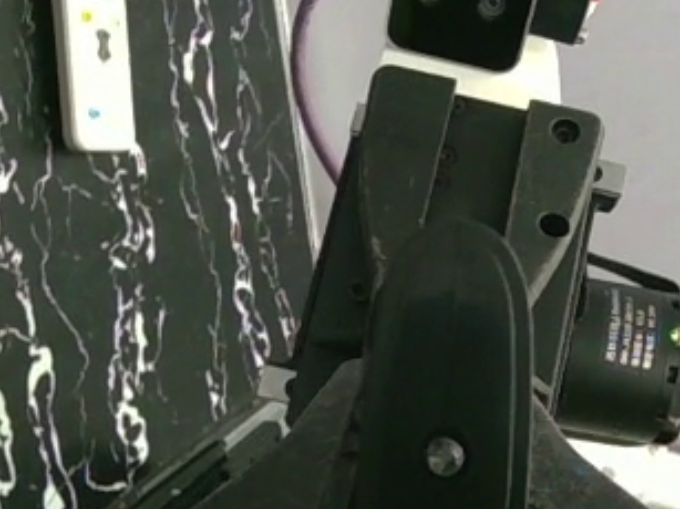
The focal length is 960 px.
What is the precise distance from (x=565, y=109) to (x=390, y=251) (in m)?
0.067

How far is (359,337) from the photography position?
24.2 cm

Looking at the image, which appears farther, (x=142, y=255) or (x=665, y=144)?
(x=665, y=144)

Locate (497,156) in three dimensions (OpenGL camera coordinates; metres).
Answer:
(0.043, 0.027, -0.257)

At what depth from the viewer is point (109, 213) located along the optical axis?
596mm

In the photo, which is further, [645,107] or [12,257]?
[645,107]

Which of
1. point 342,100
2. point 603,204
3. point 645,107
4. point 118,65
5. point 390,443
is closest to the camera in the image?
point 390,443

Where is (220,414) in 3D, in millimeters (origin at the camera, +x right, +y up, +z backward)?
(-84, -115, -700)

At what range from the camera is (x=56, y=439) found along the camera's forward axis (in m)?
0.547

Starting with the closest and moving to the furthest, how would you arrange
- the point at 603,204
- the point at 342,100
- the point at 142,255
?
1. the point at 603,204
2. the point at 142,255
3. the point at 342,100

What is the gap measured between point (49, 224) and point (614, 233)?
460 mm

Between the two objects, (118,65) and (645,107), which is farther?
(645,107)

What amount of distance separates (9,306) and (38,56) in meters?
0.138

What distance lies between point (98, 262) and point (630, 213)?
1.424 ft

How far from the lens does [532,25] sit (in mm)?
283

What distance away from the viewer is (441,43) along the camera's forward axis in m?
0.289

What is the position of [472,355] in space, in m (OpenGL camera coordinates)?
(0.013, -0.009, -0.089)

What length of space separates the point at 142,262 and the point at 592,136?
0.416m

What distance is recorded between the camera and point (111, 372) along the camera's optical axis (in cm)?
59.1

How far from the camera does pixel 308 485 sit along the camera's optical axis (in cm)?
9.5

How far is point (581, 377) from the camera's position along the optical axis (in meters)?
0.317

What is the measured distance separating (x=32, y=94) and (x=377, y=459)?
49.2cm

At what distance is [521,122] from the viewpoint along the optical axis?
26.0 centimetres
